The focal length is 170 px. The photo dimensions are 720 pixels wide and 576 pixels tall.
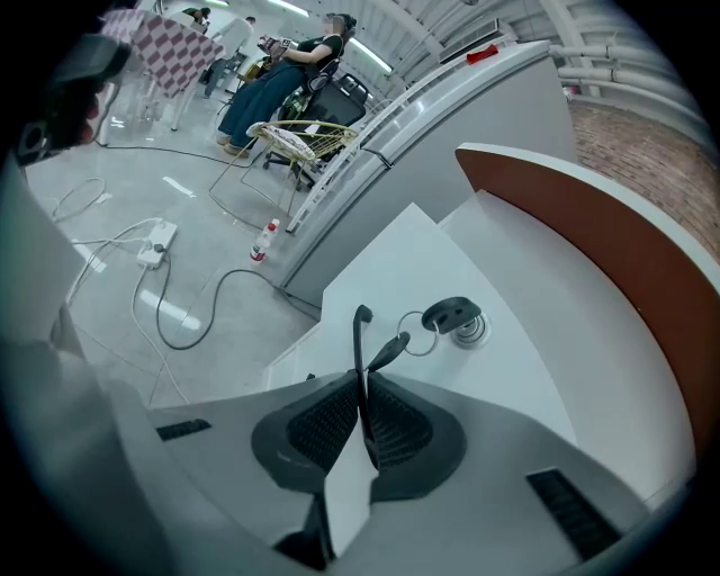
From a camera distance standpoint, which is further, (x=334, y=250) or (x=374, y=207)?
(x=334, y=250)

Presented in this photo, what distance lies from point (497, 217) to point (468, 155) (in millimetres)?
77

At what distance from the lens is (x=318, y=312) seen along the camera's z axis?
85.3cm

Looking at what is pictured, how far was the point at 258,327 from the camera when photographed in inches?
23.08

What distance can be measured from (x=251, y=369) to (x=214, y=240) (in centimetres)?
60.8

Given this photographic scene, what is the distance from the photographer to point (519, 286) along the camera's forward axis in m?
0.10

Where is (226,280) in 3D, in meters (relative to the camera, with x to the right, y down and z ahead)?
(-0.557, -0.031, 0.587)

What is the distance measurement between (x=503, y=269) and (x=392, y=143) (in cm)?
45.7

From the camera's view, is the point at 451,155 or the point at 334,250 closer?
the point at 451,155

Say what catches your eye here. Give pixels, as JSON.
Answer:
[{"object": "thin handle", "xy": [360, 339]}, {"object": "key", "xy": [452, 315]}]

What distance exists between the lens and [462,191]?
1.608 ft

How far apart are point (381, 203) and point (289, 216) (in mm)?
993

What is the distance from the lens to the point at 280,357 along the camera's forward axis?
42.7 cm

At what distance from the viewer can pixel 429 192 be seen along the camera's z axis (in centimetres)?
49.3

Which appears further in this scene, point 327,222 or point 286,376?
point 327,222

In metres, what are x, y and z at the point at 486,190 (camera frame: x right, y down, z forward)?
(0.150, -0.119, 0.163)

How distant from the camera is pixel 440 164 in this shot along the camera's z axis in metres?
0.43

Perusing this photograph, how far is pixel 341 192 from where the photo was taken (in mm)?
473
